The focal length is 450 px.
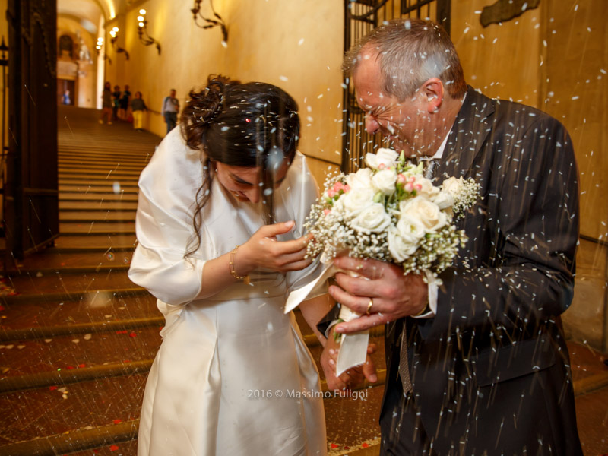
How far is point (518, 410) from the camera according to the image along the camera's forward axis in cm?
106

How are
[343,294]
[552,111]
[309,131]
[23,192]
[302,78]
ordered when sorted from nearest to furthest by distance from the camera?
[343,294] < [302,78] < [309,131] < [552,111] < [23,192]

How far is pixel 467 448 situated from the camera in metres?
1.12

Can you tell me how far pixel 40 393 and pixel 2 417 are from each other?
252mm

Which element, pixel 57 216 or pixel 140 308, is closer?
pixel 140 308

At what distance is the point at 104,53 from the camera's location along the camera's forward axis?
211cm

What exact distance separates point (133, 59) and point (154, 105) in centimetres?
26

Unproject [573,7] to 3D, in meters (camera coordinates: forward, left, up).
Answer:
(2.74, -1.63, 1.33)

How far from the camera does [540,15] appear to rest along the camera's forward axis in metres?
2.81

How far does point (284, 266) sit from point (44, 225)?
430 cm

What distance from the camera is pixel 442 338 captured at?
0.95 metres

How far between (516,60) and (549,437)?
7.74ft

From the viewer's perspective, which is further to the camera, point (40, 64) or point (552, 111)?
point (40, 64)

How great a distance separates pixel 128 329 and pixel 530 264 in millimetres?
2507

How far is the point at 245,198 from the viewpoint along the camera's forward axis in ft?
4.27

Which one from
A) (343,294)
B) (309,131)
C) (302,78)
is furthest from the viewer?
(309,131)

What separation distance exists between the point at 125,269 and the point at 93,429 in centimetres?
138

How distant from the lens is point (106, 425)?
2197mm

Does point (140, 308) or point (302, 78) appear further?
point (140, 308)

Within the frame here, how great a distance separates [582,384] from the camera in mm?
2855

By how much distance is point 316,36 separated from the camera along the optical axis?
2.01 metres

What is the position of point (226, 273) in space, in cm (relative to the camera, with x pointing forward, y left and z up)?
(121, 21, -12)

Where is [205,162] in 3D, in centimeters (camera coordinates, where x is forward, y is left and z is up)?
(129, 28, 19)
